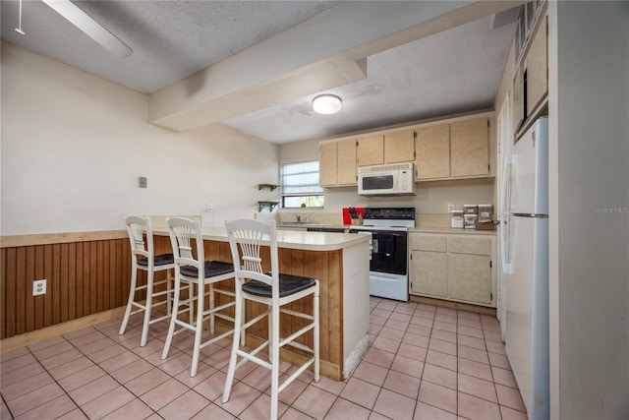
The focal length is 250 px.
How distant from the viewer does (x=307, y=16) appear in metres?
1.81

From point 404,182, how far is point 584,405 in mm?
2656

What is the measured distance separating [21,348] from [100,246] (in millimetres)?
957

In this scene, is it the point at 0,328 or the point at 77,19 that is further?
the point at 0,328

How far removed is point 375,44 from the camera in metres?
1.65

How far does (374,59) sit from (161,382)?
3.02m

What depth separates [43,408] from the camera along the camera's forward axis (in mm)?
1470

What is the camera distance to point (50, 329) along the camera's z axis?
2.28 metres

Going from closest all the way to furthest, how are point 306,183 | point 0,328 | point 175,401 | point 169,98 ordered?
point 175,401 < point 0,328 < point 169,98 < point 306,183

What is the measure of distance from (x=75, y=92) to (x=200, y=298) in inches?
94.1

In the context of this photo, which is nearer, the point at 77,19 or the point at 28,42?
the point at 77,19

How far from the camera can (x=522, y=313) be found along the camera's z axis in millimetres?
1437

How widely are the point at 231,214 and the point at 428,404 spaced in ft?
11.2

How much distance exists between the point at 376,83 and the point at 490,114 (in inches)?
58.5

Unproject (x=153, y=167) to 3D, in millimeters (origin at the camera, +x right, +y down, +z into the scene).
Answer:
(-1919, -505, 3033)

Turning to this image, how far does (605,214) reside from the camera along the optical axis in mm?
1037

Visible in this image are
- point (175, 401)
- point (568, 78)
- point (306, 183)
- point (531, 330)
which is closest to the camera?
point (568, 78)

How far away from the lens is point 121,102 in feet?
9.07

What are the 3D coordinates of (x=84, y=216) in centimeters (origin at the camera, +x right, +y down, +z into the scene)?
(-227, 7, 250)

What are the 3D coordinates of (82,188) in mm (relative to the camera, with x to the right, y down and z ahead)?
(-2266, -211, 2477)

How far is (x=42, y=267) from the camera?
2262mm

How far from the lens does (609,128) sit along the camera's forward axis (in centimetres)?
103
